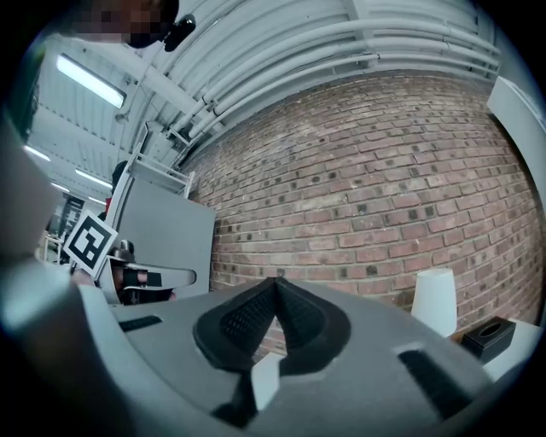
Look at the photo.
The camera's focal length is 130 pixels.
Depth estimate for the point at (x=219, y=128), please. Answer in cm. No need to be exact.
144 cm
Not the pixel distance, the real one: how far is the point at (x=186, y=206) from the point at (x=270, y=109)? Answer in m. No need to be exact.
1.09 m
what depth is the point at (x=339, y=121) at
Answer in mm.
606 mm
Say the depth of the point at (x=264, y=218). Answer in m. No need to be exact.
0.67 m
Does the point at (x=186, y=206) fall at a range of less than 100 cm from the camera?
yep
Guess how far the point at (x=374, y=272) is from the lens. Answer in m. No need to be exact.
0.37 m
